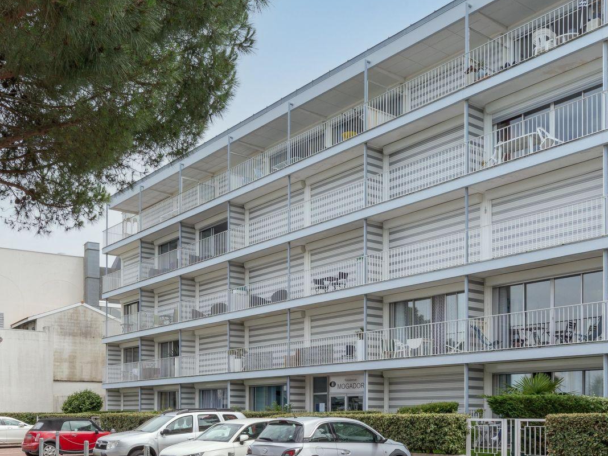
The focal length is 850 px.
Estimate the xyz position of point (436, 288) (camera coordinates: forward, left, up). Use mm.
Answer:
(26660, -4120, -1903)

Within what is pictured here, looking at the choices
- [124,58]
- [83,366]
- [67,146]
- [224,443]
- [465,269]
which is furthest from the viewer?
[83,366]

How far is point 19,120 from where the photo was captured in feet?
37.2

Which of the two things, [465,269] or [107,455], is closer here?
[107,455]

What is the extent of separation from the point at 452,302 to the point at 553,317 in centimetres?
451

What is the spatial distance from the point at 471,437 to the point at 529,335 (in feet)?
13.3

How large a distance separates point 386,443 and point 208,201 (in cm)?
2165

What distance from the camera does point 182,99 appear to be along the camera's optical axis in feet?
36.6

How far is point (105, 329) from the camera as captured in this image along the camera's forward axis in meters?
50.9

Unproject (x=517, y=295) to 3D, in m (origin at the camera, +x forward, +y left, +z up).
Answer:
(24.36, -6.02, -1.93)

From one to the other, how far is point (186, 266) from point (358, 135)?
12888 millimetres

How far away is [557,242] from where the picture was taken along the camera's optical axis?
74.4ft

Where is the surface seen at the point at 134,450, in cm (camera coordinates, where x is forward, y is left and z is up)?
(1981, 401, -526)

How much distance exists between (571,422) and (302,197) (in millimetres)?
17708

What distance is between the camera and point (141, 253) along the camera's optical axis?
142 feet

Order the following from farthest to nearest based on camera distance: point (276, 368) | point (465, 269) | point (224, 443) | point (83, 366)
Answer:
point (83, 366) → point (276, 368) → point (465, 269) → point (224, 443)

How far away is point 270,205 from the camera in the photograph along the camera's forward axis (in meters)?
35.0

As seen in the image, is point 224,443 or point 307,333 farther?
point 307,333

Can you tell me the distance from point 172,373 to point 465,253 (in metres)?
18.4

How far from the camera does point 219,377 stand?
34.7 metres

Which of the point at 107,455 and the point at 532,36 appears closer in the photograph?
the point at 107,455

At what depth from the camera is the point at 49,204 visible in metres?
13.0

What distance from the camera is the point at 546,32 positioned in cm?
2328
